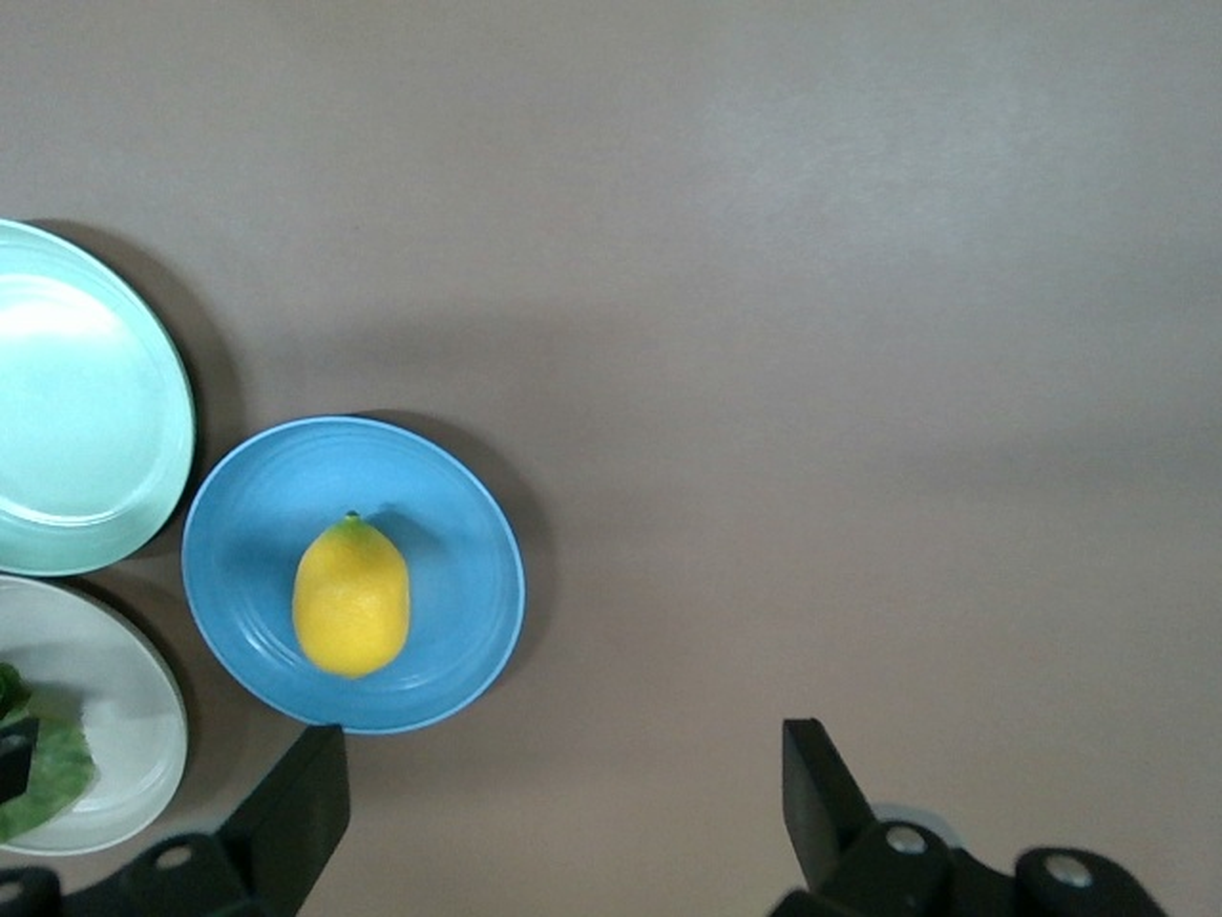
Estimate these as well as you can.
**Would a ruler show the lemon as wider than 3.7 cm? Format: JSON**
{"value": true}

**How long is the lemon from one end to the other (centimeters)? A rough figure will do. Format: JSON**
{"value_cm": 9}

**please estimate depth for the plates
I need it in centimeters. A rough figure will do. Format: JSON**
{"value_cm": 44}

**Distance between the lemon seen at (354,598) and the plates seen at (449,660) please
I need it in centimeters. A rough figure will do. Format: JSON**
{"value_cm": 8}

